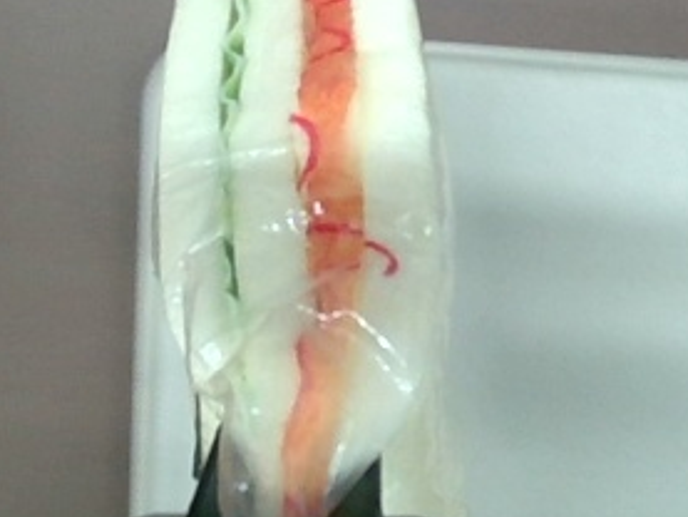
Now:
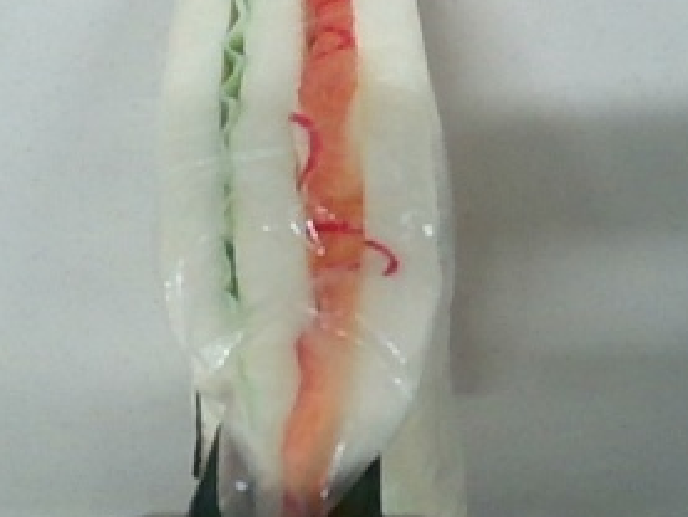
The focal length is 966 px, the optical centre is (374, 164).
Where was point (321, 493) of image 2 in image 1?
moved
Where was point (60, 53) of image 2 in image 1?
[456, 260]
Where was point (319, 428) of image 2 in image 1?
moved
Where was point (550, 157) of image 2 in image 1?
out of view
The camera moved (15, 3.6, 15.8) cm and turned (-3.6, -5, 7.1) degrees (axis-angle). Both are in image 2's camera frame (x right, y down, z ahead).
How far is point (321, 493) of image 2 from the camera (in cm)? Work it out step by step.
In image 1: it moved, so can't triangulate
Estimated depth ≈ 13.1 cm
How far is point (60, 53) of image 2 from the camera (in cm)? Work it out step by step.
In image 1: (456, 260)
Lens distortion: small
With the camera's turn undone = (456, 260) rotated by (3.6, 5, -7.1) degrees = (549, 184)
Parallax in x = 549 − 60 = 489 px
Pixels from centre = 549 − 374 = 175 px
Depth = (focal length × move right − pixels from centre × move ahead) ÷ parallax = (966 × 15 − 175 × 15.8) ÷ 489 = (14490 − 2765) ÷ 489 = 11725 ÷ 489 = 24.0 cm
